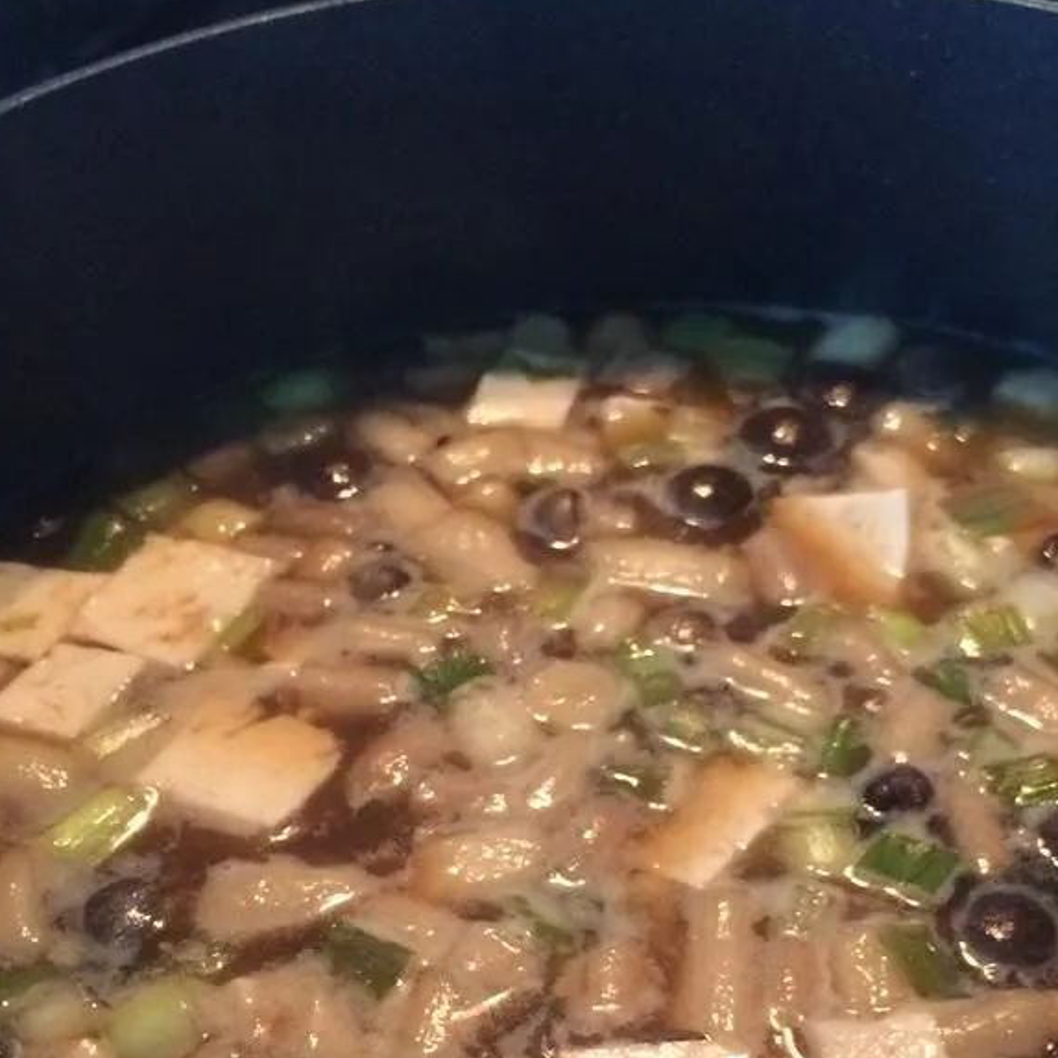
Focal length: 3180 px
### How far should the jaws open to grab the chopped scallion located at 102,826?
0.7 cm or so.

### How far away does the chopped scallion located at 102,826 sit from the point where this was shot?
Looks like 38.5 cm.

